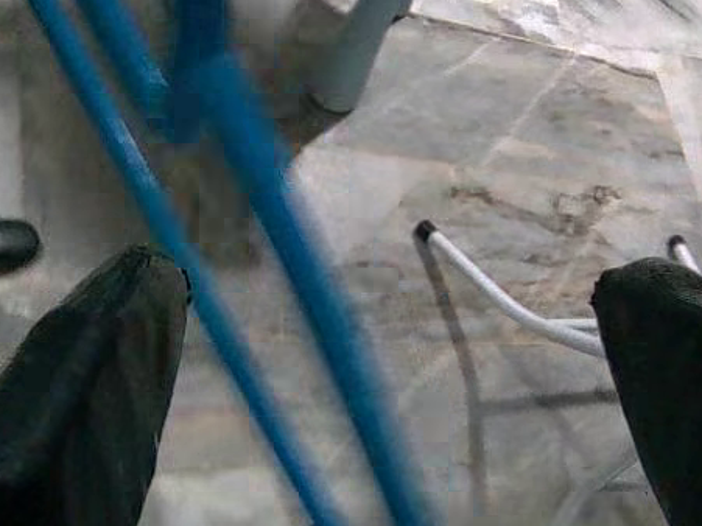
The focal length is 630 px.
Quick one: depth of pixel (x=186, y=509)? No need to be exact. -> Close to 29in.
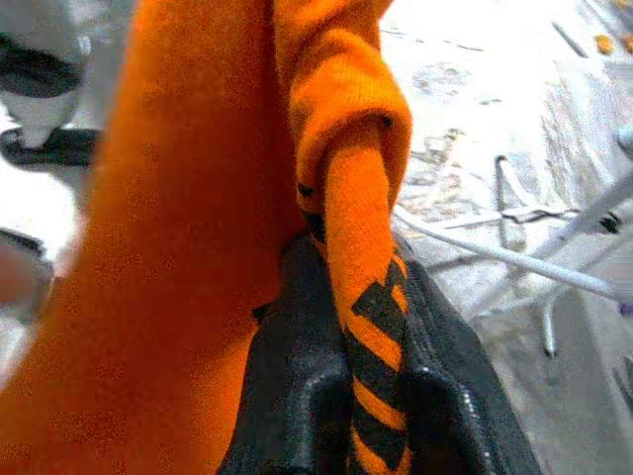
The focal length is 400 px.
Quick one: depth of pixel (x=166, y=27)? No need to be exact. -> Close to 3in.
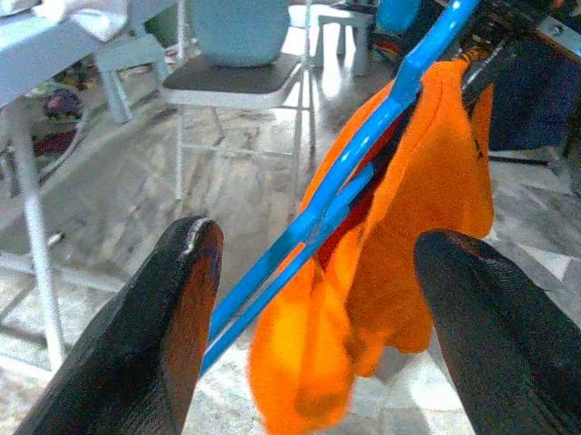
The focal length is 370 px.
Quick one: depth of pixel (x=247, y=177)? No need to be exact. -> Close to 54in.
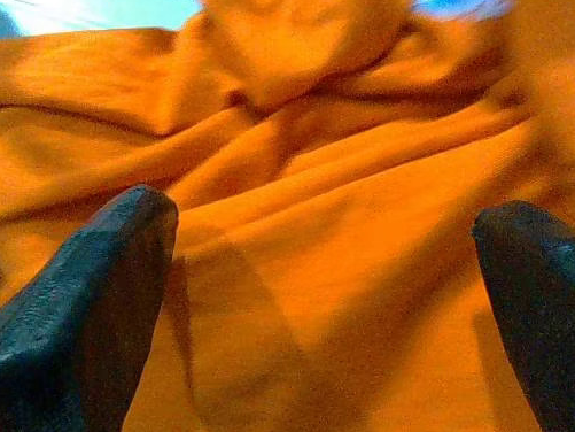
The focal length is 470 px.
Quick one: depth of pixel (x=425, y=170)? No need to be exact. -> Close to 5in.
